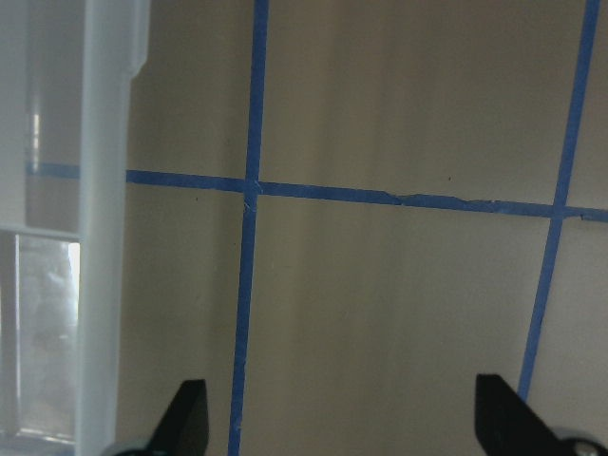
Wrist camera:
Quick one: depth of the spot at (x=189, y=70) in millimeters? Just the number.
315
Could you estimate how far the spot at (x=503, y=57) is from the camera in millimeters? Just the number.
316
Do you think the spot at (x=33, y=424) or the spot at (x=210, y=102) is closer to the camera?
spot at (x=210, y=102)
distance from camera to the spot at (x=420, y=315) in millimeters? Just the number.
355
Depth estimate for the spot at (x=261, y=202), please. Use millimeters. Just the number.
335
